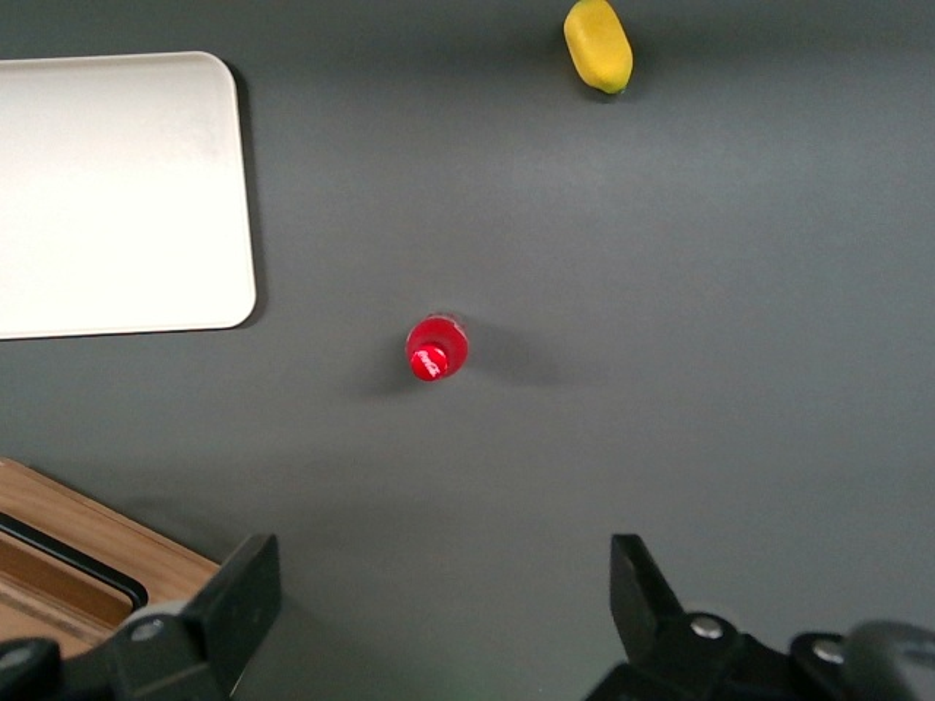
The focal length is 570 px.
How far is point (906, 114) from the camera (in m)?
0.570
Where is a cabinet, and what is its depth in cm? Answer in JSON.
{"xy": [88, 533], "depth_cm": 56.5}
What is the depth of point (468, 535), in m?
0.620
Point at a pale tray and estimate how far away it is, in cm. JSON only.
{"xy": [117, 190], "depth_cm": 56.9}
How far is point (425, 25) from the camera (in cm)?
55.4
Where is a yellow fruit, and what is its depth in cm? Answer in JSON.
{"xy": [599, 46], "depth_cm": 52.0}
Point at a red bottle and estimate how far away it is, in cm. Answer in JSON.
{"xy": [436, 351], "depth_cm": 41.5}
